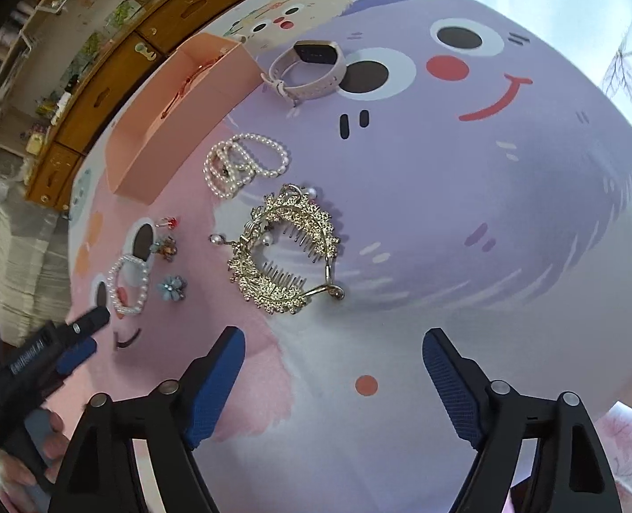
From where this photo was taken, how far away is the tray @ (x=144, y=157) (cm)? Leave out the unit.
Answer:
19.2
From where this photo was taken, how far away is the pink smartwatch @ (x=308, y=69) (cm)? Leave out the unit.
Answer:
19.5
From where this photo was taken, how far away is the gold comb @ (x=284, y=250) (cm)? Leave out the unit.
Answer:
16.9
From where this photo was taken, how far away is point (x=265, y=463) (cm)? Leave out the unit.
Answer:
14.9
